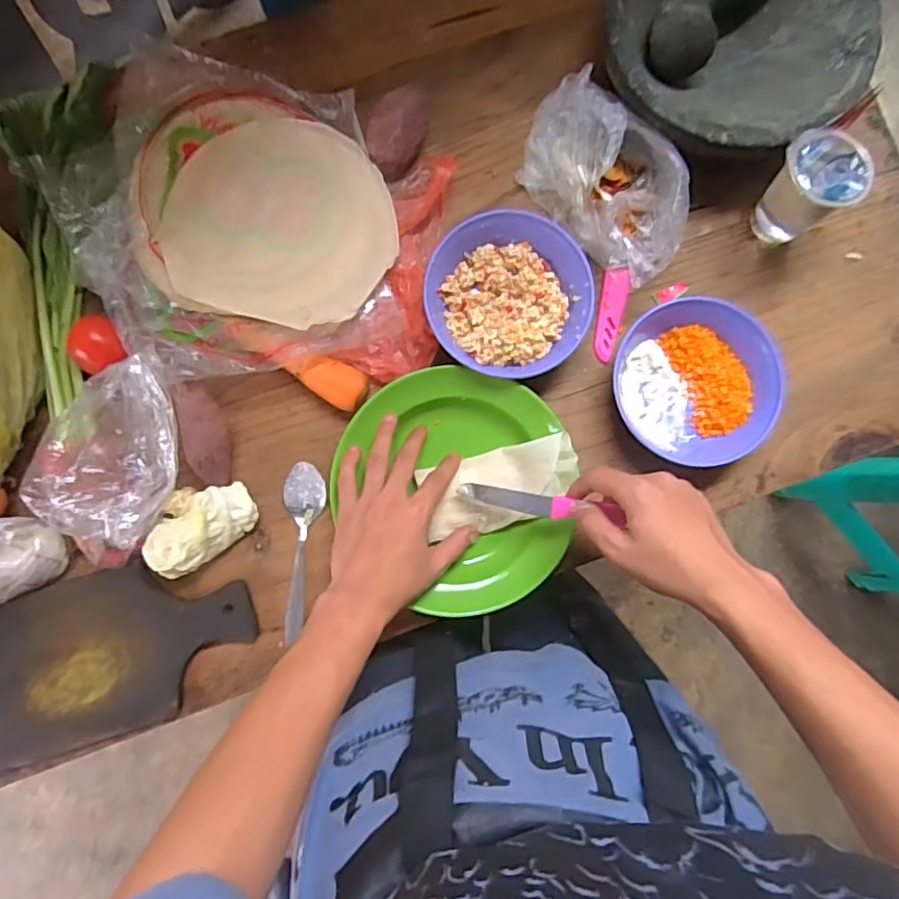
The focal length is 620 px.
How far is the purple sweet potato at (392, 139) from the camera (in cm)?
56.7
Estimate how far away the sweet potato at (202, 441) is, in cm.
54.3
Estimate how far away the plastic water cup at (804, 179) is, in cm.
55.8
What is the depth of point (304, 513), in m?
0.545
